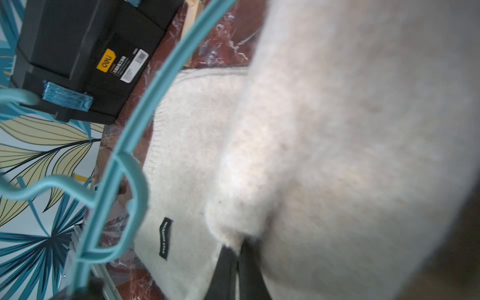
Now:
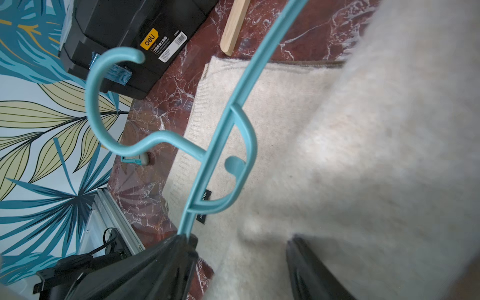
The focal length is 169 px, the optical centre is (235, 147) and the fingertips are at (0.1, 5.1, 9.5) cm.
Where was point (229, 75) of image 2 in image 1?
[184, 86]
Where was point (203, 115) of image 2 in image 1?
[162, 133]
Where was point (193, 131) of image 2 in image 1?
[153, 152]
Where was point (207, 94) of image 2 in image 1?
[164, 110]
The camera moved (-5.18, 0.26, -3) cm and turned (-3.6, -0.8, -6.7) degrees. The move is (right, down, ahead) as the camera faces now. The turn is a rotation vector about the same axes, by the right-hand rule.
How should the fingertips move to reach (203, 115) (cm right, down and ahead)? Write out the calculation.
Match in image 1: (162, 133)
Lens distortion: small
With the camera's turn undone = (162, 133) rotated by (3.6, 0.8, 6.7) degrees = (167, 114)
Disparity in x = 167 - 203 = -36 px
Pixels from centre = 167 - 235 = -68 px
Depth = (focal length × move right - pixels from centre × move ahead) / disparity = (169 × (-5.18) - (-68) × (-3)) / (-36) = (-875.42 - 204) / (-36) = -1079.42 / (-36) = 30.0 cm
Right of the camera ≈ -5.7 cm
Down from the camera ≈ -5.3 cm
From the fingertips = (right, down, depth) - fingertips = (-5.7, -5.3, 30.0) - (0.1, 5.1, 9.5) = (-5.8, -10.4, 20.5) cm
Between the fingers? no
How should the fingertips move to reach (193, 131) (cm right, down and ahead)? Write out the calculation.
Match in image 1: (153, 152)
Lens distortion: small
With the camera's turn undone = (153, 152) rotated by (3.6, 0.8, 6.7) degrees = (156, 132)
Disparity in x = 156 - 193 = -37 px
Pixels from centre = 156 - 235 = -79 px
Depth = (focal length × move right - pixels from centre × move ahead) / disparity = (169 × (-5.18) - (-79) × (-3)) / (-37) = (-875.42 - 237) / (-37) = -1112.42 / (-37) = 30.1 cm
Right of the camera ≈ -7.5 cm
Down from the camera ≈ -2.6 cm
From the fingertips = (right, down, depth) - fingertips = (-7.5, -2.6, 30.1) - (0.1, 5.1, 9.5) = (-7.6, -7.7, 20.6) cm
Between the fingers? no
